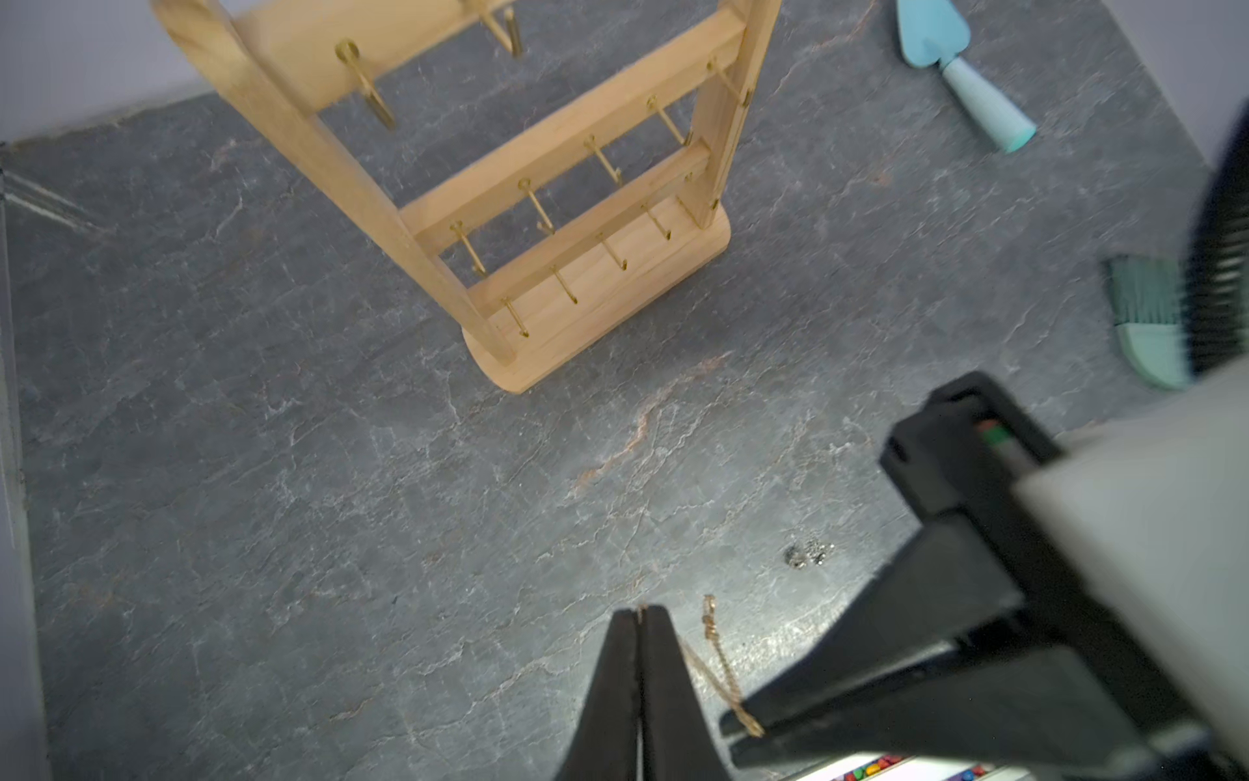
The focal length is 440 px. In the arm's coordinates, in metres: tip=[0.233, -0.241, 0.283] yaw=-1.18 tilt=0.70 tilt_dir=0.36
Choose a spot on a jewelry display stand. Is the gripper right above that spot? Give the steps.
Jewelry display stand: pixel (593, 318)
Spot straight below the gripper: (621, 530)
Error right in the picture ≈ -0.024 m
Error up in the picture ≈ 0.166 m
Picture right, in the arm's axes = (cos(yaw), sin(yaw)) = (cos(-1.18), sin(-1.18)) = (0.381, -0.925)
Picture up, in the arm's axes = (-sin(yaw), cos(yaw)) = (0.925, 0.381)
Move = error right × picture right + error up × picture up = -0.024 × (0.381, -0.925) + 0.166 × (0.925, 0.381) = (0.144, 0.085) m
New position = tip + move = (0.233, -0.241) + (0.144, 0.085) = (0.377, -0.156) m
Distance to move = √(0.144² + 0.085²) = 0.167 m
Lined up (within 0.02 m)? 0.167 ≥ 0.02, so no
